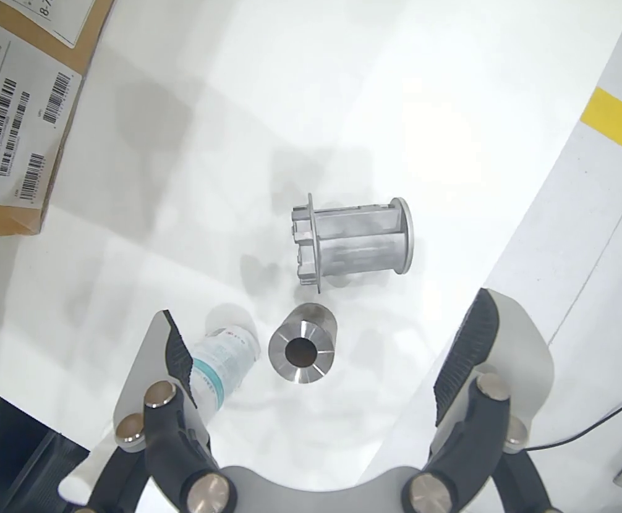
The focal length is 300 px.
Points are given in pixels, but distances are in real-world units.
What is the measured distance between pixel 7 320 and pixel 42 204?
0.110 m

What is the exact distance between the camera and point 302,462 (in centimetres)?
22.4

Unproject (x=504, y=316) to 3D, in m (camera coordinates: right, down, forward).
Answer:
(0.058, 0.019, 0.085)

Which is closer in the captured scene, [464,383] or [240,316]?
[464,383]

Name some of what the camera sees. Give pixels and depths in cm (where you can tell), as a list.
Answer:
- grey flanged metal cylinder (351,240): 15.1 cm
- small clear labelled bottle (225,356)
- short steel sleeve (302,351): 16.7 cm

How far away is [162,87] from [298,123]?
0.316 ft

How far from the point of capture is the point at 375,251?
0.152 m

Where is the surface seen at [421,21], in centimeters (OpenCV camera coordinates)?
(6.8, -14.6, 18.5)

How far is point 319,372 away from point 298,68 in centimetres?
19.0

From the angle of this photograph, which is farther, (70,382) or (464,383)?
(70,382)

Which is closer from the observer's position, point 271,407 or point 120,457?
point 120,457

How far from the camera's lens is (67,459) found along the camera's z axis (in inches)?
23.94

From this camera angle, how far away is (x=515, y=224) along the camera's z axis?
18.9cm

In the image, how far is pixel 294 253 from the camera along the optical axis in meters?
0.209

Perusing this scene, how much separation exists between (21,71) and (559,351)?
3.430 feet

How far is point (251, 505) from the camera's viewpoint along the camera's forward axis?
0.056m

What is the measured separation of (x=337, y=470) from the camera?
221 mm

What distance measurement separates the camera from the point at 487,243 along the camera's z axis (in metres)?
0.192
